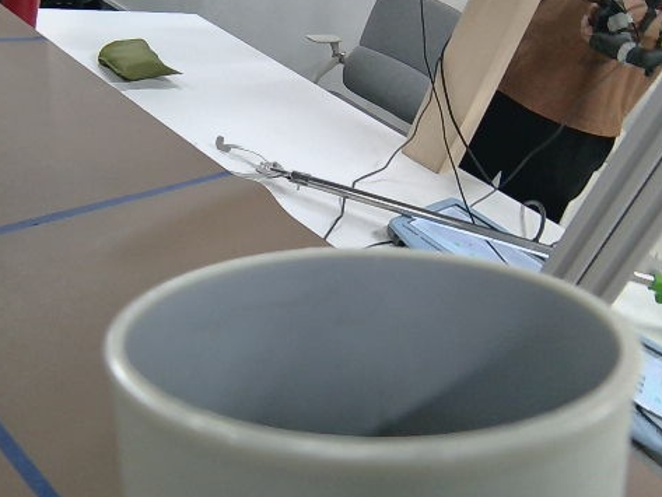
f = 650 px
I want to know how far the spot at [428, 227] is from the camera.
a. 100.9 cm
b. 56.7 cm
a
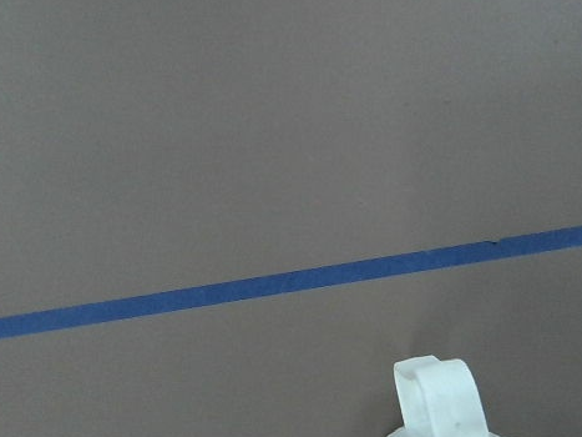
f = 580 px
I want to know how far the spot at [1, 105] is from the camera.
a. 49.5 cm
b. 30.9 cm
b
